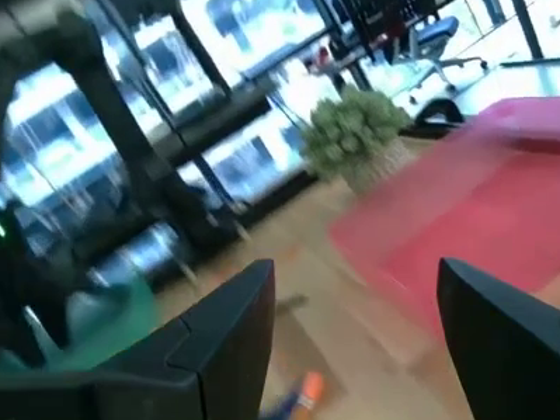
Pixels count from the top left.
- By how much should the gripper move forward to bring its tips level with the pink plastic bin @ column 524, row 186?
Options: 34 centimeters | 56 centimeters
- 34 centimeters
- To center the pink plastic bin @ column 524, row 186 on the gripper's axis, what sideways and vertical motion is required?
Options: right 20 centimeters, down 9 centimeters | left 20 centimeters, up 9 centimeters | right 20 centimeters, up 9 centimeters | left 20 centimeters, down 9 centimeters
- right 20 centimeters, down 9 centimeters
